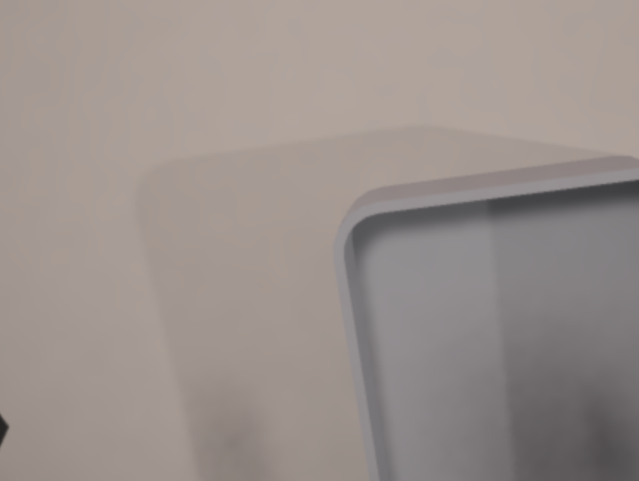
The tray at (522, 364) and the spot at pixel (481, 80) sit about 0.09 m from each other.
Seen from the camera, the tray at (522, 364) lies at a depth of 0.20 m.
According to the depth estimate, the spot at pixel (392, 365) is 0.21 m from the camera.
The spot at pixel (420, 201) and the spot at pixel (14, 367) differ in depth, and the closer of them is the spot at pixel (420, 201).
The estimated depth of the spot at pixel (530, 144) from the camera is 0.19 m.
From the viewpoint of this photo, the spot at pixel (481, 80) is 0.19 m away.
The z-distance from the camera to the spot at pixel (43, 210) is 0.22 m.
